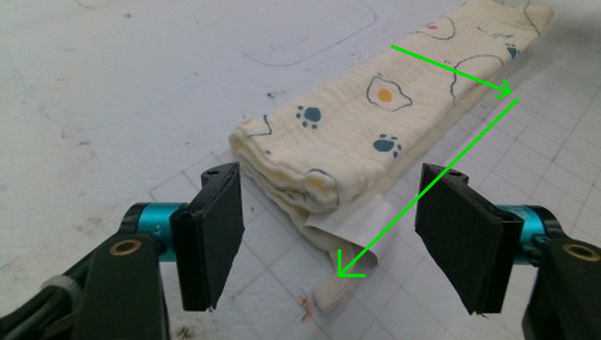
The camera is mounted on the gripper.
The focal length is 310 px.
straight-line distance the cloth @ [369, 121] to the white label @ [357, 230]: 7 centimeters
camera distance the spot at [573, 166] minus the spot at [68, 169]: 3 centimeters
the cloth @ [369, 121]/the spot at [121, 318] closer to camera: the spot at [121, 318]
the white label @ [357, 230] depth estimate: 14 centimeters
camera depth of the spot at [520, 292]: 14 centimeters
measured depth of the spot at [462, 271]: 8 centimeters
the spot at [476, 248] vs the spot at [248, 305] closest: the spot at [476, 248]
